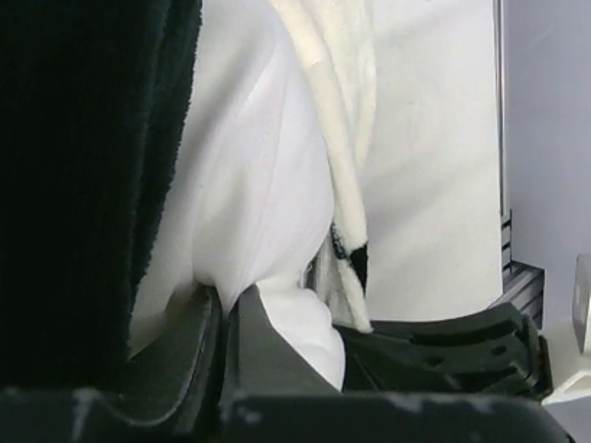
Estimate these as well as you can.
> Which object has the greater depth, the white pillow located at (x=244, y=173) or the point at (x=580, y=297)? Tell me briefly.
That would be the point at (x=580, y=297).
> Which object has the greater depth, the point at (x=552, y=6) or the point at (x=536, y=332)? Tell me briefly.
That would be the point at (x=552, y=6).
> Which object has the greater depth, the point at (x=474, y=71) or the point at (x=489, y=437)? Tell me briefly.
That would be the point at (x=474, y=71).
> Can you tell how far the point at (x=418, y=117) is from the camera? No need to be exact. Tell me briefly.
The point at (x=418, y=117) sits about 491 mm away.
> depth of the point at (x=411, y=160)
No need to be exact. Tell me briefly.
Its depth is about 501 mm.
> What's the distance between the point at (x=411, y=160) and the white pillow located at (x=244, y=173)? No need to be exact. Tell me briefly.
It's about 378 mm.
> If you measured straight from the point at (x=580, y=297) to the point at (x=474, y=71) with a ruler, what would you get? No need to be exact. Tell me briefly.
~294 mm
